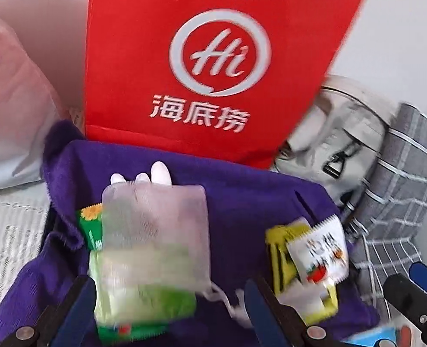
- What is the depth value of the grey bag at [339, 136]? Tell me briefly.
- Maybe 32.6 cm.
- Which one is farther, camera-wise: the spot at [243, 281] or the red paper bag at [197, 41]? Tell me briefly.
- That's the spot at [243, 281].
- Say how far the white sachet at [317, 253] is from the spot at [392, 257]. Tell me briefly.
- Roughly 25.4 cm in a straight line.
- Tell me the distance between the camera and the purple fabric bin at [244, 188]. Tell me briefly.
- That's 32.1 cm.
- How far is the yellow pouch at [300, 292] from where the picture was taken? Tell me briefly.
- The depth is 20.3 cm.
